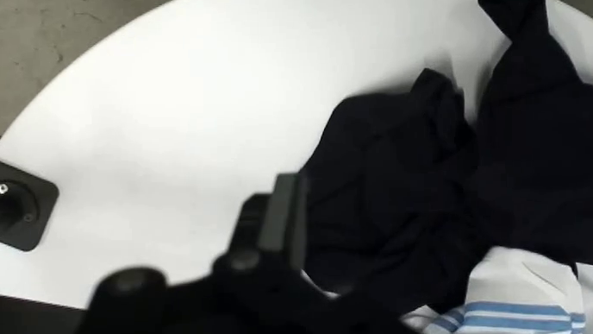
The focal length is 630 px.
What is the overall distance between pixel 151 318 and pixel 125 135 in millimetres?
575

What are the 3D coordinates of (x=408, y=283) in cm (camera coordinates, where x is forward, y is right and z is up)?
(63.8, 11.3, -11.7)

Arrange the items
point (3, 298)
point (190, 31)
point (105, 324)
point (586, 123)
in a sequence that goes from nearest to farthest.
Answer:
1. point (105, 324)
2. point (3, 298)
3. point (586, 123)
4. point (190, 31)

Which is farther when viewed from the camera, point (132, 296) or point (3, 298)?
point (3, 298)

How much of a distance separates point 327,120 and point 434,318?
221 millimetres

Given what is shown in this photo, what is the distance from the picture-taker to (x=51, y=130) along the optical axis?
65.3 centimetres

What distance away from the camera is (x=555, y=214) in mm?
561

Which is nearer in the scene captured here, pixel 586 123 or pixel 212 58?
pixel 586 123

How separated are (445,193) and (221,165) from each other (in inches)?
9.04

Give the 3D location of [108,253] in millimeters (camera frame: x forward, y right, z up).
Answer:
(693, -196, -89)

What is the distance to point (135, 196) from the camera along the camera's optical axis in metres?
0.674

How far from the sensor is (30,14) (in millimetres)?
1359

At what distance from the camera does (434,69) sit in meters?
0.611

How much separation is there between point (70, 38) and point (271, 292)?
4.519 feet

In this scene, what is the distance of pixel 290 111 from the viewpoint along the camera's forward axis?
0.640m

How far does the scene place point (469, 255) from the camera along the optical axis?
625 millimetres

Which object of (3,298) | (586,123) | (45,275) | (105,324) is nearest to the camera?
(105,324)

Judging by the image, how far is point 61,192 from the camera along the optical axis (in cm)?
67.2

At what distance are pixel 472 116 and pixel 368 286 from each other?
202 mm

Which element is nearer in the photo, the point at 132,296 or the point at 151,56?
the point at 132,296

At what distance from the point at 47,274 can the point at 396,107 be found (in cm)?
40.7

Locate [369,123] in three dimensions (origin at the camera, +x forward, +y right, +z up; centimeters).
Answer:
(61.6, 7.2, 4.3)

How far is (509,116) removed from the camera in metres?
0.563
